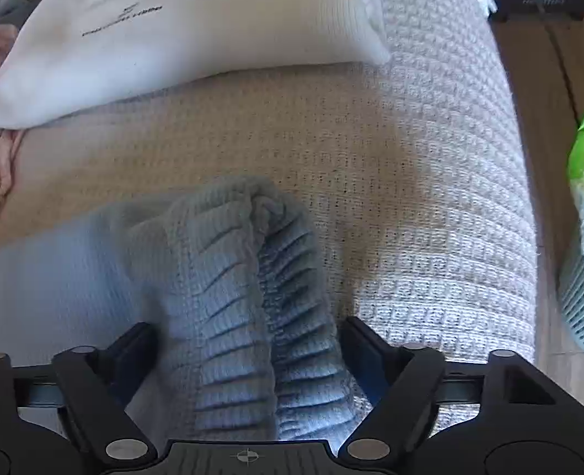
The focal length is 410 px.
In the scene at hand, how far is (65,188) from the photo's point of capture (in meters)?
0.234

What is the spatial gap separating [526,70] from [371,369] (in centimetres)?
72.4

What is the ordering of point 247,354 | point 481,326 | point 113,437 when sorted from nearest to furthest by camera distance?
point 113,437 < point 247,354 < point 481,326

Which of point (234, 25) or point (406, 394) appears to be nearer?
point (406, 394)

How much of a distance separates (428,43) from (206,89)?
0.402 ft

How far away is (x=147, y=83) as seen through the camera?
215 millimetres

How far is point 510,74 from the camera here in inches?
24.19

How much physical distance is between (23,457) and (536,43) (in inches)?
34.24

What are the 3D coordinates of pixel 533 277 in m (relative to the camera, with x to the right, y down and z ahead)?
(0.117, 0.019, 0.173)

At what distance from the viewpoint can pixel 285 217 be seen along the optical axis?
0.124m

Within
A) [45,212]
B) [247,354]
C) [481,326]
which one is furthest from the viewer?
[45,212]

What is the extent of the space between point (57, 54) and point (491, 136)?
0.918ft

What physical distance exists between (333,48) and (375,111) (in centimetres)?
3.4

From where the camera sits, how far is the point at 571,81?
570 mm

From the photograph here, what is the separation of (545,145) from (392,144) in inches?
20.79

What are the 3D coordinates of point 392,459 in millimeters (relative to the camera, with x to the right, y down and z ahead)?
(17, 35, 56)

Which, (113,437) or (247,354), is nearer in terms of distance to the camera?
(113,437)

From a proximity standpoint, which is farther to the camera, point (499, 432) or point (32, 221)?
point (32, 221)

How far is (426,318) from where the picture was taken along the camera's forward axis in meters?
0.147

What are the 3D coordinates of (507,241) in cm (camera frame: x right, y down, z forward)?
(9.7, 0.2, 16.7)

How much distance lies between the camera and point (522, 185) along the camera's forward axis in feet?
0.611

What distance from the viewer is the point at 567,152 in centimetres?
53.1

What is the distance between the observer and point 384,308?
14.8 cm
